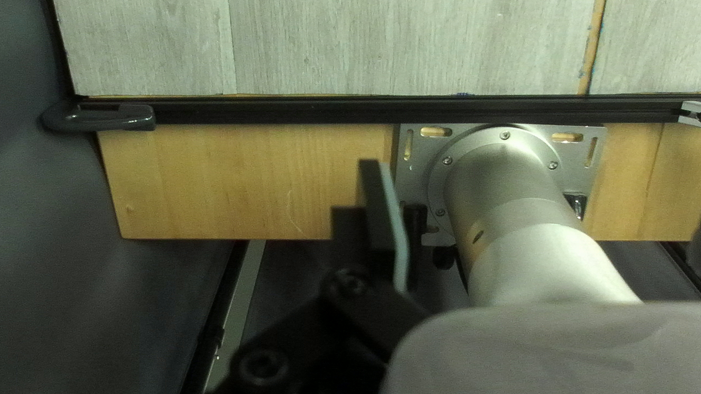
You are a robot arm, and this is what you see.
- What is the depth value of point (490, 372)?
[A] 17 centimetres [B] 7 centimetres [C] 11 centimetres
- B
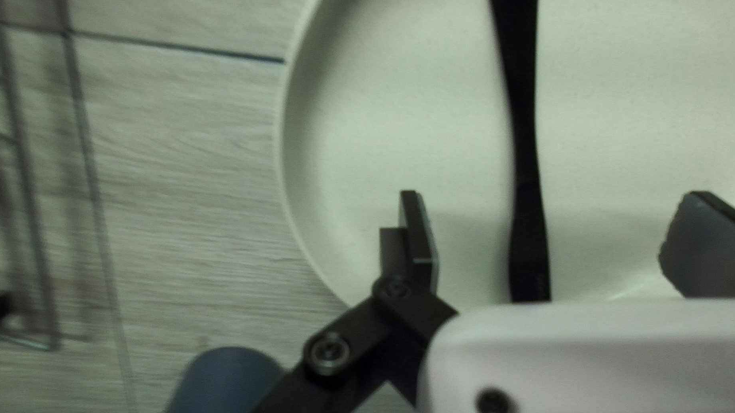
- What is the depth value of point (168, 176)?
[A] 32 centimetres [B] 21 centimetres
- B
